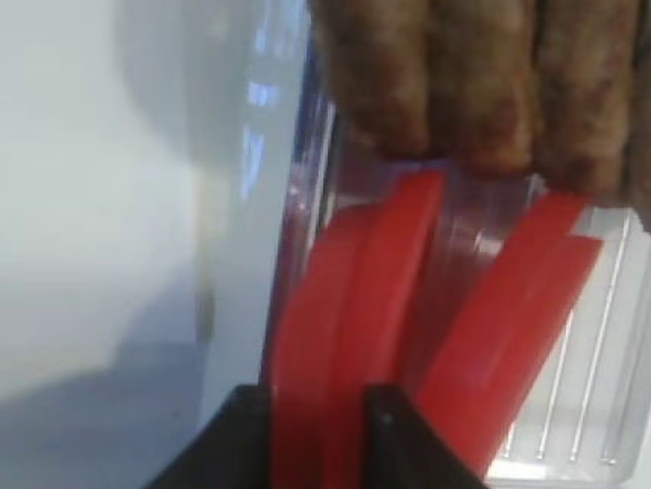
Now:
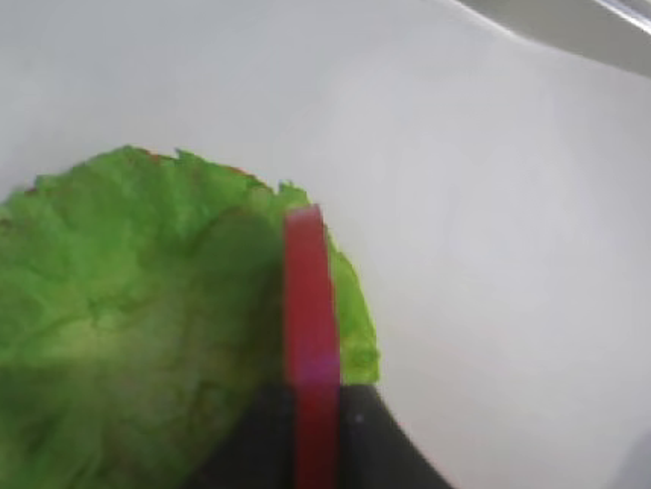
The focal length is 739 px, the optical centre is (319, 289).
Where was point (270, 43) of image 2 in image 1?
out of view
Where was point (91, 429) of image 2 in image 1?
out of view
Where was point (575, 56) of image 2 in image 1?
out of view
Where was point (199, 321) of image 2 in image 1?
out of view
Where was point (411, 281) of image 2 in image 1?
out of view
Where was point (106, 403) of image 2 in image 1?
out of view
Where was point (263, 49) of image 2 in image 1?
out of view
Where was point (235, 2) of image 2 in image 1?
out of view
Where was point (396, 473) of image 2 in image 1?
on the gripper
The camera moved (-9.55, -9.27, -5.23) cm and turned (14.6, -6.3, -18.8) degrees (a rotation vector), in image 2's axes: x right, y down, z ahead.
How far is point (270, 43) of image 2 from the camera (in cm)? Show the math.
Match in image 1: out of view, so can't triangulate
Estimated depth ≈ 21.2 cm
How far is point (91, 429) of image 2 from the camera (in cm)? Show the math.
Match in image 1: out of view, so can't triangulate
Estimated depth ≈ 18.8 cm
